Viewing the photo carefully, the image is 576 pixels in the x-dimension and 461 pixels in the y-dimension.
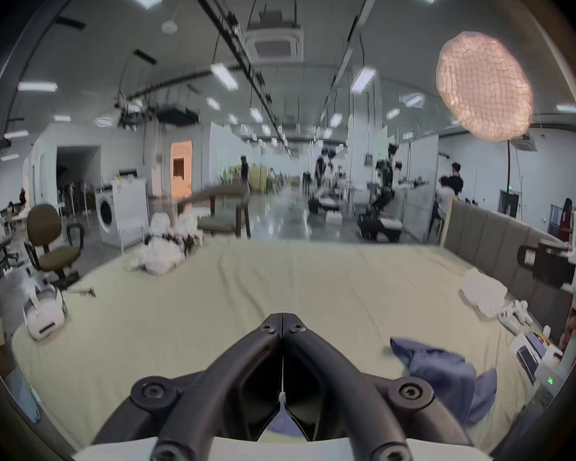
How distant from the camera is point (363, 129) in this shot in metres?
5.205

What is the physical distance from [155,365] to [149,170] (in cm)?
792.3

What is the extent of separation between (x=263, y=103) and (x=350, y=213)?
5220 millimetres

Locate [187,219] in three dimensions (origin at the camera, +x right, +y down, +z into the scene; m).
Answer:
(-0.516, -0.058, 0.864)

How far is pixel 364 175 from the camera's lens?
5.468m

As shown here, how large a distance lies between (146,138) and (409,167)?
8.529 m

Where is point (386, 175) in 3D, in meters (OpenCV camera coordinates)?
(1.481, -0.830, 2.469)

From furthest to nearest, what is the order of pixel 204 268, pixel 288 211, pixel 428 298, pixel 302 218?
pixel 288 211 > pixel 302 218 > pixel 204 268 > pixel 428 298

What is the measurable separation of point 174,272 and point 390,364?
0.773 meters

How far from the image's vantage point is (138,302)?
43.0 centimetres

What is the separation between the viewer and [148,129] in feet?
17.091

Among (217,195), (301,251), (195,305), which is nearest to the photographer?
(195,305)

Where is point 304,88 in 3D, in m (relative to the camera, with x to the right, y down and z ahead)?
(0.676, -5.363, 5.703)

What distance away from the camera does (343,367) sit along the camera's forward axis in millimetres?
59

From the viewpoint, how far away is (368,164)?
538.2cm

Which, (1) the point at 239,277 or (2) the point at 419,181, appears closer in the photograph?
(1) the point at 239,277

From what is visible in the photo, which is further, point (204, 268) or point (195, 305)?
point (204, 268)

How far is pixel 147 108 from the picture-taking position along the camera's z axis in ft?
14.870

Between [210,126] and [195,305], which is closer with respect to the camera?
[195,305]

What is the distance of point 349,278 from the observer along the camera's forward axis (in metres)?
0.690

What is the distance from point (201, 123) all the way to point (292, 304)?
778.3cm

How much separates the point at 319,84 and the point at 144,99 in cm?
659.8

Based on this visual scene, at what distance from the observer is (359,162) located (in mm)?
5429
